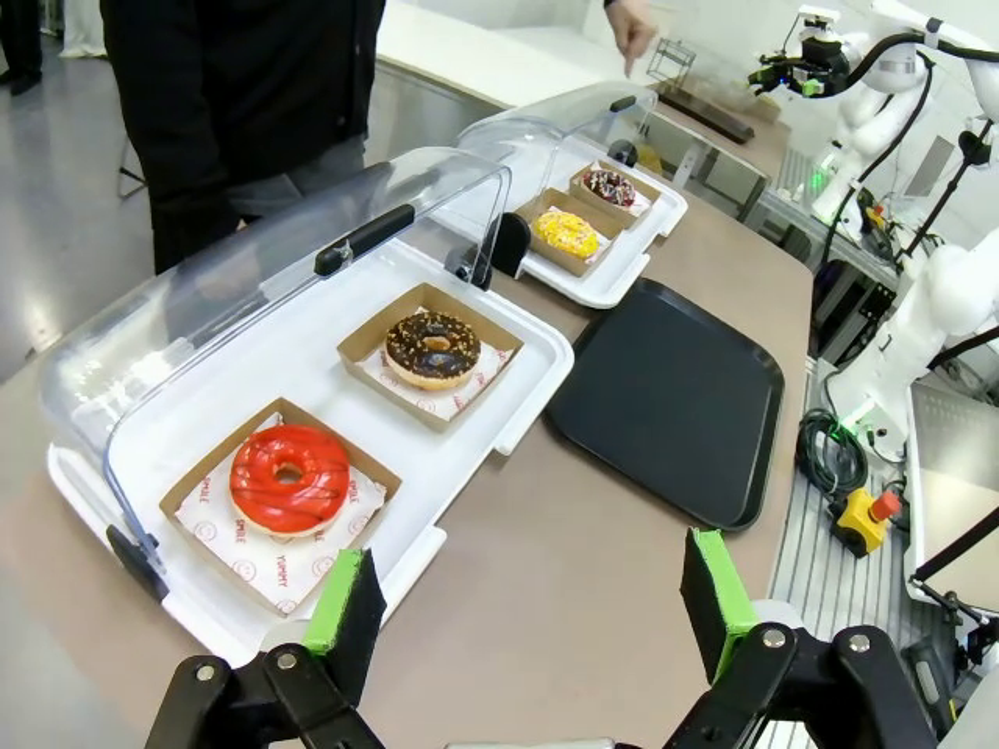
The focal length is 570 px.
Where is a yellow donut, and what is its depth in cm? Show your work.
Position in the image: (564, 230)
Endpoints: (538, 217), (598, 247)
Size in pixels = sqrt((598 - 538)^2 + (247 - 217)^2) = 67 px
Physical size ≈ 9.2 cm
Depth = focal length * physical size / size in pixels = 570 * 9.2 / 67 = 78.3 cm
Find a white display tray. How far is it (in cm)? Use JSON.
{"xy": [286, 358], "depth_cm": 52.1}
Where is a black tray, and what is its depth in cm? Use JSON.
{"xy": [671, 397], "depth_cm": 64.0}
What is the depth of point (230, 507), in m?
0.406
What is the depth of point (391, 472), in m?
0.443
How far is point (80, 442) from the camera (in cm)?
25.3
